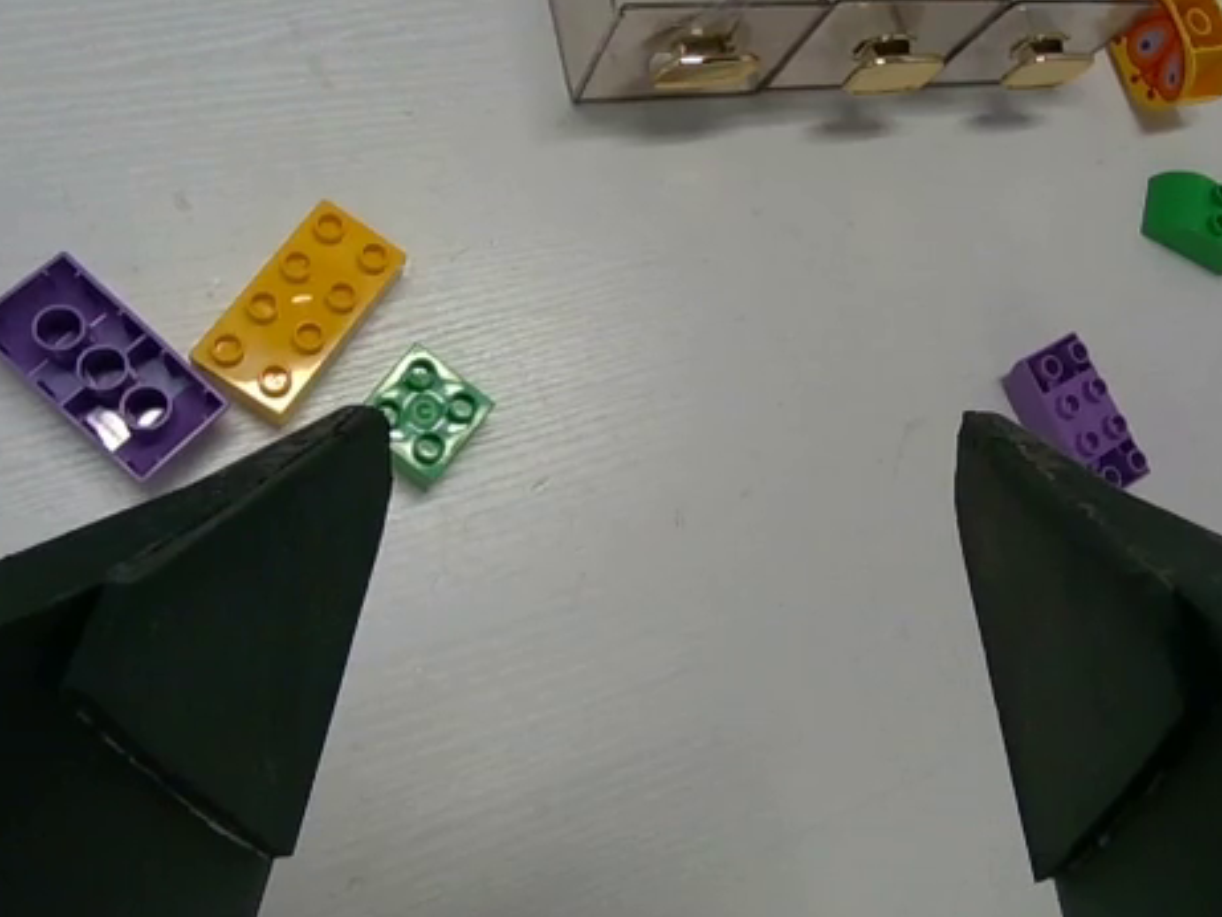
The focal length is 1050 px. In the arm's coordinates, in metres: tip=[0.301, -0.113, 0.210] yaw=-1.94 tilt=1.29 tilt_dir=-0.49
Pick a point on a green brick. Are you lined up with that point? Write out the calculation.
Green brick: at (433, 412)
Where the gripper would land, going straight down: (449, 591)
Gap right in the image ≈ -0.013 m
Gap up in the image ≈ 0.050 m
Image right, in the arm's axes = (cos(yaw), sin(yaw)) = (cos(-1.94), sin(-1.94)) = (-0.361, -0.933)
Image up, in the arm's axes = (-sin(yaw), cos(yaw)) = (0.933, -0.361)
Move = gap right * image right + gap up * image up = -0.013 * (-0.361, -0.933) + 0.050 * (0.933, -0.361) = (0.051, -0.006) m
Target = tip + move = (0.301, -0.113) + (0.051, -0.006) = (0.352, -0.119) m
Length of the move = sqrt(0.051^2 + (-0.006)^2) = 0.051 m
Lined up (within 0.02 m)? 0.051 >= 0.02, so no
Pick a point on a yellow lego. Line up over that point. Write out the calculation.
Yellow lego: at (332, 269)
Where the gripper would land, going straight down: (449, 591)
Gap right in the image ≈ -0.048 m
Gap up in the image ≈ 0.091 m
Image right, in the arm's axes = (cos(yaw), sin(yaw)) = (cos(-1.94), sin(-1.94)) = (-0.361, -0.933)
Image up, in the arm's axes = (-sin(yaw), cos(yaw)) = (0.933, -0.361)
Move = gap right * image right + gap up * image up = -0.048 * (-0.361, -0.933) + 0.091 * (0.933, -0.361) = (0.102, 0.012) m
Target = tip + move = (0.301, -0.113) + (0.102, 0.012) = (0.403, -0.101) m
Length of the move = sqrt(0.102^2 + 0.012^2) = 0.103 m
Lined up before moving (within 0.02 m)? 0.103 >= 0.02, so no
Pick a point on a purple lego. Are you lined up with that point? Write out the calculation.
Purple lego: at (62, 327)
Where the gripper would land, going straight down: (449, 591)
Gap right in the image ≈ -0.117 m
Gap up in the image ≈ 0.064 m
Image right, in the arm's axes = (cos(yaw), sin(yaw)) = (cos(-1.94), sin(-1.94)) = (-0.361, -0.933)
Image up, in the arm's axes = (-sin(yaw), cos(yaw)) = (0.933, -0.361)
Move = gap right * image right + gap up * image up = -0.117 * (-0.361, -0.933) + 0.064 * (0.933, -0.361) = (0.102, 0.086) m
Target = tip + move = (0.301, -0.113) + (0.102, 0.086) = (0.403, -0.027) m
Length of the move = sqrt(0.102^2 + 0.086^2) = 0.133 m
Lined up (within 0.02 m)? 0.133 >= 0.02, so no
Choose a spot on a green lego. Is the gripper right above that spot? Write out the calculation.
Green lego: at (1191, 213)
Where the gripper would land, going straight down: (449, 591)
Gap right in the image ≈ 0.307 m
Gap up in the image ≈ 0.178 m
Image right, in the arm's axes = (cos(yaw), sin(yaw)) = (cos(-1.94), sin(-1.94)) = (-0.361, -0.933)
Image up, in the arm's axes = (-sin(yaw), cos(yaw)) = (0.933, -0.361)
Move = gap right * image right + gap up * image up = 0.307 * (-0.361, -0.933) + 0.178 * (0.933, -0.361) = (0.055, -0.351) m
Target = tip + move = (0.301, -0.113) + (0.055, -0.351) = (0.356, -0.464) m
Length of the move = sqrt(0.055^2 + (-0.351)^2) = 0.355 m
Lined up (within 0.02 m)? 0.355 >= 0.02, so no
